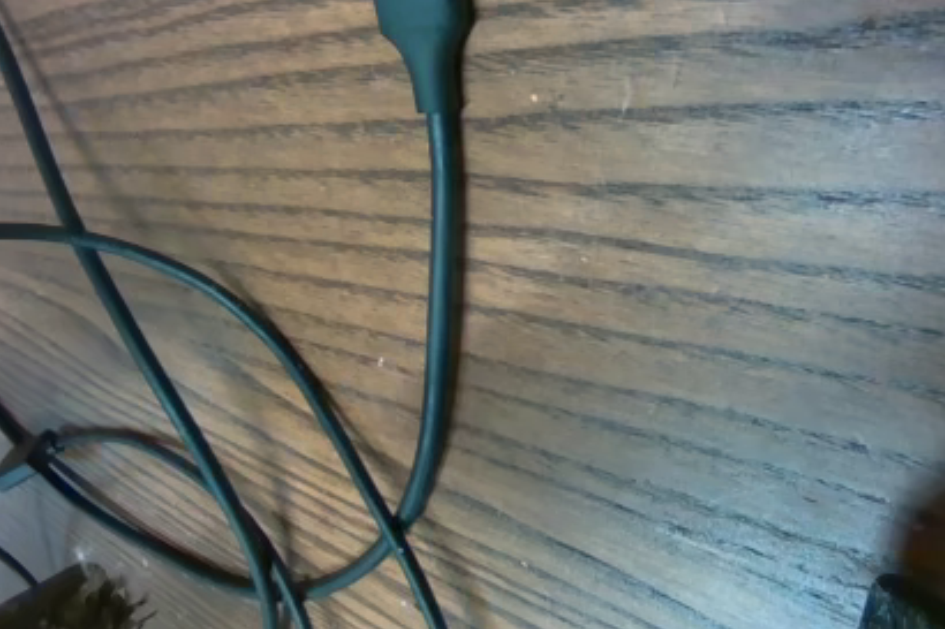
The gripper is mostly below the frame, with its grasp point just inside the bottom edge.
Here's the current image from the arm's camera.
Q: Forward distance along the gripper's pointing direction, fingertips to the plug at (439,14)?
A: 1.8 inches
